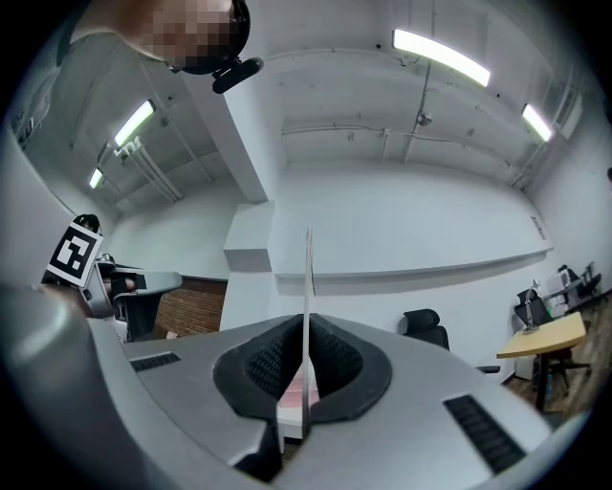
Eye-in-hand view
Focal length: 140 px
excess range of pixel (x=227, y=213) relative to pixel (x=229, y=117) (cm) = 102
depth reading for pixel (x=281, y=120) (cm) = 163
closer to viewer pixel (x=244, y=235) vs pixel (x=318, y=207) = pixel (x=244, y=235)
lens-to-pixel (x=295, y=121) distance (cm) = 164
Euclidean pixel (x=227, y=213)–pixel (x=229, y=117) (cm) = 122
